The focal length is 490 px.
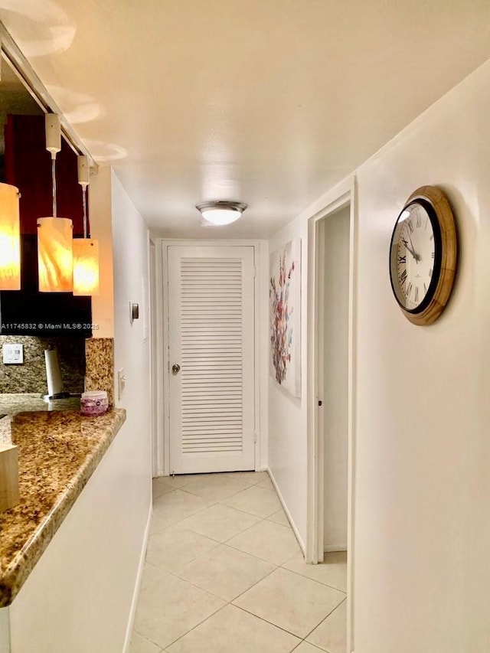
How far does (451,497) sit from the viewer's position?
132cm

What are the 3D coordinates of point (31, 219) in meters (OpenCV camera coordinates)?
(-0.82, -0.41, 1.89)

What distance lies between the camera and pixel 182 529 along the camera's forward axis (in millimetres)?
3400

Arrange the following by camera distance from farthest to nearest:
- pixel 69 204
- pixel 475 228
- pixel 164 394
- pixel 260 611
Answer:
1. pixel 164 394
2. pixel 260 611
3. pixel 69 204
4. pixel 475 228

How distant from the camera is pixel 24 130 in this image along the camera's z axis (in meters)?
1.78

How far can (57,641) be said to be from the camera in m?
1.20

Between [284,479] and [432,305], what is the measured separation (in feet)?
8.70

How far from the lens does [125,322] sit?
236 cm

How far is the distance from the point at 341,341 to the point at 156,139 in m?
1.80

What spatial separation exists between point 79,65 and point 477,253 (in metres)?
1.03

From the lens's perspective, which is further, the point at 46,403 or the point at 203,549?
the point at 203,549

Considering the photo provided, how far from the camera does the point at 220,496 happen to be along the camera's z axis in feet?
13.0

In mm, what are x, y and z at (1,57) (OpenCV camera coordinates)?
(-516, -572, 1045)

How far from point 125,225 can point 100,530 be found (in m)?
1.41

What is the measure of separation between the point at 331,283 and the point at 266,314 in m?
1.44

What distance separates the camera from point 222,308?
14.4ft

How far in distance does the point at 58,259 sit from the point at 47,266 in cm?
3

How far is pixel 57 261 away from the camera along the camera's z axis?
127 centimetres

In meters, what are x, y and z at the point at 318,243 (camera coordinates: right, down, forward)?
(0.43, -0.48, 2.84)

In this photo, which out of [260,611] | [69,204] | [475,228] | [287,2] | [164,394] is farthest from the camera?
[164,394]

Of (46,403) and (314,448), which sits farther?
(314,448)

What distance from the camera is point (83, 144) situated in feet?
5.48

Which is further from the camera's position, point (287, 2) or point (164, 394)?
point (164, 394)
